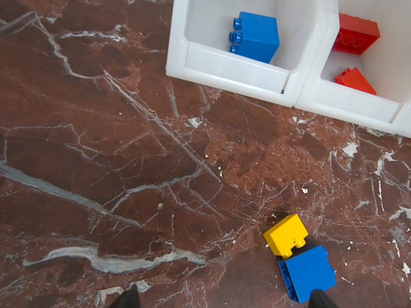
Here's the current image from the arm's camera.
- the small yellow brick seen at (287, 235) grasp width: 24 mm.
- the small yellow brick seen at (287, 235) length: 35 mm.
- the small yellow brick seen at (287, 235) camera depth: 206 mm.
